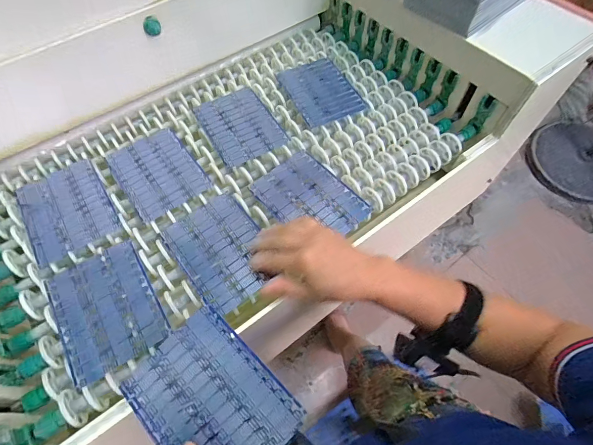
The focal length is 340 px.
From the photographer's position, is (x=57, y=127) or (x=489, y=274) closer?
(x=57, y=127)

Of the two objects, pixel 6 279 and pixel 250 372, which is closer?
pixel 250 372

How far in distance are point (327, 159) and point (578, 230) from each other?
1578 mm

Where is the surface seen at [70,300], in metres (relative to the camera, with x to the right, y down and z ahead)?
(-0.266, 0.092, 0.400)

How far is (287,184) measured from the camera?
47.8 cm

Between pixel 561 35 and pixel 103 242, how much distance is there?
0.76 meters

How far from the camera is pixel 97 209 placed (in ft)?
1.52

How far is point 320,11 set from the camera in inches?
26.06

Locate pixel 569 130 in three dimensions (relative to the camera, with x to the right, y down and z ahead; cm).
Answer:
(123.5, -41.8, 154.0)

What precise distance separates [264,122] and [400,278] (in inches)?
12.66

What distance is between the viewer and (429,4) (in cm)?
50.7

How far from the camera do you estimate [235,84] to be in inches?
23.91

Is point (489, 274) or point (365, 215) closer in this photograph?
point (365, 215)

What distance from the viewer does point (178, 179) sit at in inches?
19.14

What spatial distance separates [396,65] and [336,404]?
1069 millimetres

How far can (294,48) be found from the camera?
65.4 cm

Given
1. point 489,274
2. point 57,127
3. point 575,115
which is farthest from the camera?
point 575,115

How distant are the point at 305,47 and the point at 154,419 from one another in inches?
25.07

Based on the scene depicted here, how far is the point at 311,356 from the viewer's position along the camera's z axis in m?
1.25

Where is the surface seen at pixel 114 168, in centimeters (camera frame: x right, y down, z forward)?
(-26.7, -7.9, 50.0)

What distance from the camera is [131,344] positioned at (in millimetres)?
376

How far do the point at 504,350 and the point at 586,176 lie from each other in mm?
1549

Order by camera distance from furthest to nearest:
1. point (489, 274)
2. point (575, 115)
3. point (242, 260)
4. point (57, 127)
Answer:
point (575, 115) → point (489, 274) → point (57, 127) → point (242, 260)
